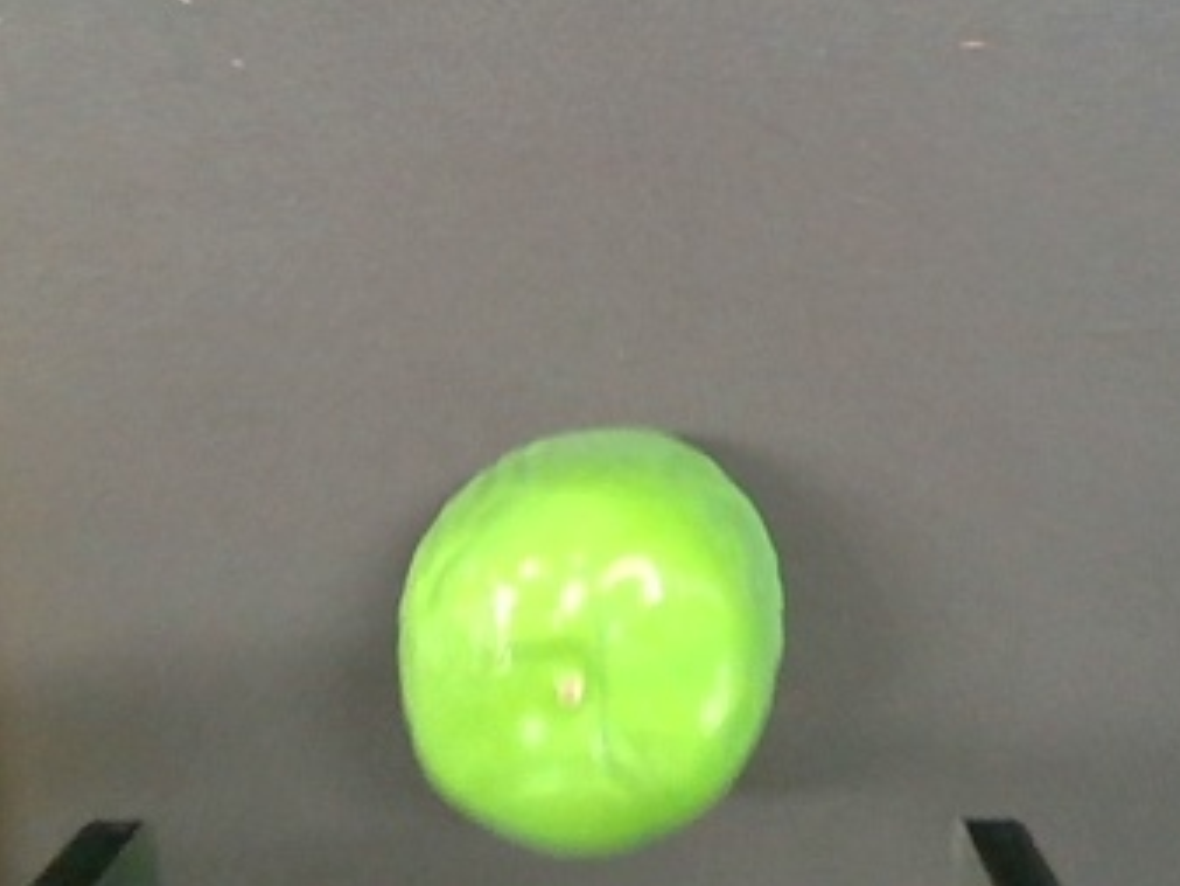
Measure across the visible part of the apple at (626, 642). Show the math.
Real size ~ 6.8 cm
Edges: (397, 642), (782, 642)
Size in the image = 782 - 397 = 385 px
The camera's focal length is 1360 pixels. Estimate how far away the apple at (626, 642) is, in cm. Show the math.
Distance = focal length * real size / size in the image = 1360 * 6.8 / 385 = 24.0 cm
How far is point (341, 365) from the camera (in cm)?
28.8
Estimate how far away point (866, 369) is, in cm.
28.1
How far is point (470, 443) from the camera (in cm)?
28.8
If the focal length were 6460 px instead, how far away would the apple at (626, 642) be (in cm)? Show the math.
Distance = focal length * real size / size in the image = 6460 * 6.8 / 385 = 114.1 cm
